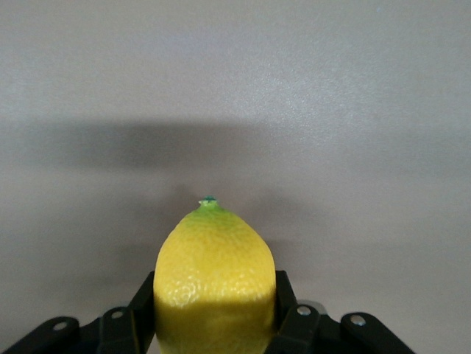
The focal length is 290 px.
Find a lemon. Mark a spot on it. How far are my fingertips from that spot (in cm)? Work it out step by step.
Where the fingertips would meet: at (218, 282), depth: about 16.4 cm
Lemon: at (215, 284), depth: about 11.7 cm
Ahead = object depth - fingertip depth = 11.7 - 16.4 = -4.7 cm
Right of the fingertips: about 0.2 cm
Down from the fingertips: about -1.6 cm
Straight-line distance = sqrt(ahead^2 + right^2 + down^2) = sqrt((-4.7)^2 + 0.2^2 + (-1.6)^2) = 5.0 cm
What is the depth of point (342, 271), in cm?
19.0
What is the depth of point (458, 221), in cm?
18.4
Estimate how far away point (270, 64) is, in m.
0.164
